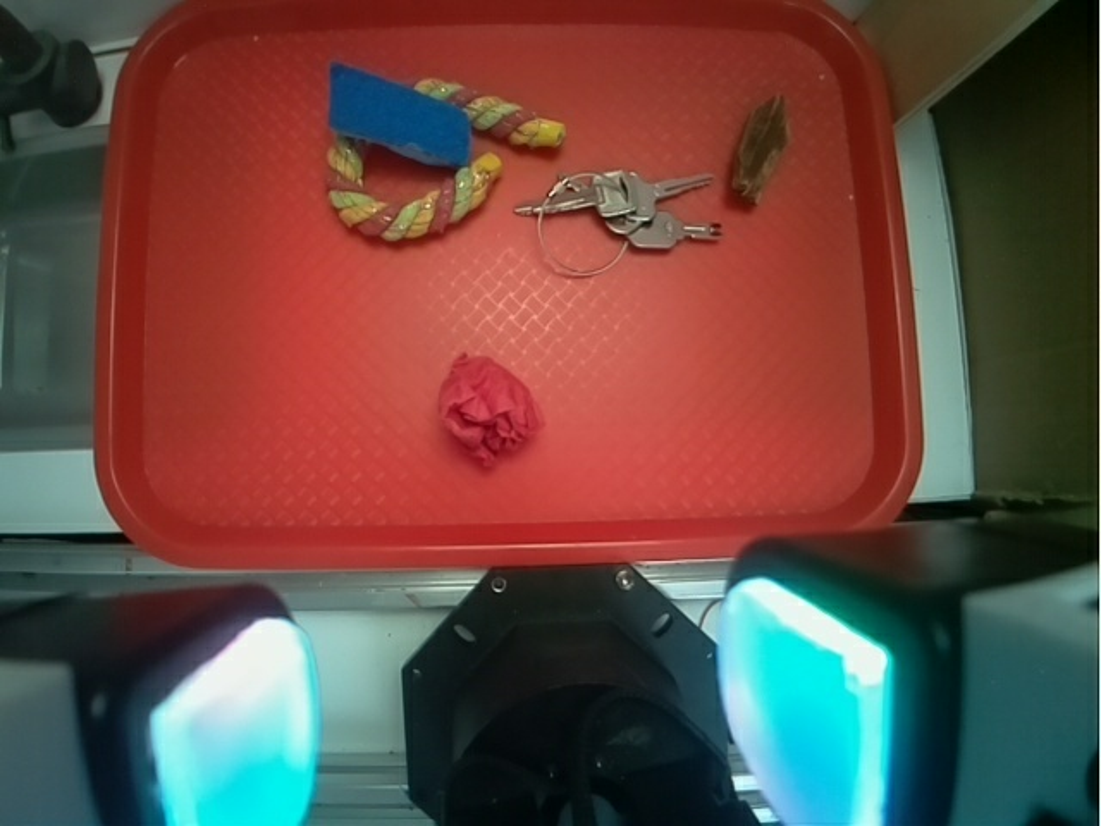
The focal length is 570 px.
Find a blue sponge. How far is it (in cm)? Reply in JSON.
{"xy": [399, 114], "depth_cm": 26.0}
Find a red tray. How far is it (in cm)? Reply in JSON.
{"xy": [157, 499], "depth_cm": 27.9}
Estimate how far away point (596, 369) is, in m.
0.288
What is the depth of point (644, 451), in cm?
28.7
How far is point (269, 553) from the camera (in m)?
0.269
